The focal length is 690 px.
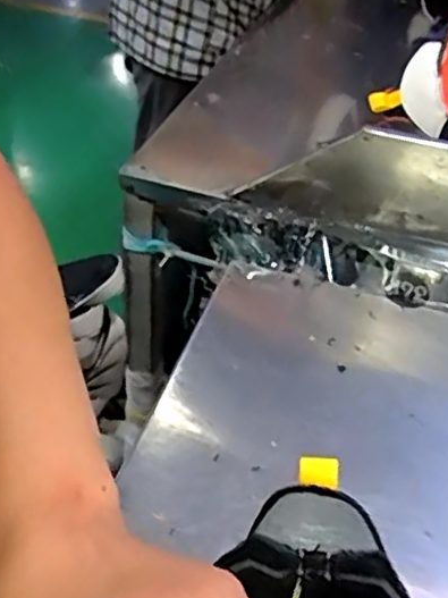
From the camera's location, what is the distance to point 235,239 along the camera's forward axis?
60.3 centimetres

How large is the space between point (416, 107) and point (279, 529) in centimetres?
52.6

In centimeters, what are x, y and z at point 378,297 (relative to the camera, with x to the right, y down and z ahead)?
(11.6, -0.1, 51.6)

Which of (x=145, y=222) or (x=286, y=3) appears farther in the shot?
(x=286, y=3)

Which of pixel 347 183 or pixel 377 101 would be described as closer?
pixel 347 183

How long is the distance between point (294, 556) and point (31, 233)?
204 millimetres

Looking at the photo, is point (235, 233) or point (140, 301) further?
point (140, 301)

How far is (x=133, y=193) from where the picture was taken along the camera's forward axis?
0.629 meters

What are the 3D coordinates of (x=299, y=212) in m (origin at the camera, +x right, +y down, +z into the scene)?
(0.064, -0.073, 0.574)

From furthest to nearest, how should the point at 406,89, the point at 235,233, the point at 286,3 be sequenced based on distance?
the point at 286,3 > the point at 406,89 > the point at 235,233

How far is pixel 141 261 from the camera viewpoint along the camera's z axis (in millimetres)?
687

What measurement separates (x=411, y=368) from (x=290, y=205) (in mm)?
177

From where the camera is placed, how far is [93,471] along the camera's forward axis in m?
0.296

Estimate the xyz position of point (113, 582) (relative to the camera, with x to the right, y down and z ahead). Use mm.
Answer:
(-36, 94, 244)

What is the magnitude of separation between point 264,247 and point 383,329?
134mm

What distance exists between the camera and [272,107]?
1104 mm

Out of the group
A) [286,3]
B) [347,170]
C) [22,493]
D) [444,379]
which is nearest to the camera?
[22,493]

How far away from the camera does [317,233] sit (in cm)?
56.8

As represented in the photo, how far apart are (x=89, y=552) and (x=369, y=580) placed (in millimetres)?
109

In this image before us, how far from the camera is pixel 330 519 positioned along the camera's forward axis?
0.932 feet

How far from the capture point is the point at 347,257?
557 mm

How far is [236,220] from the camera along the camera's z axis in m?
0.594
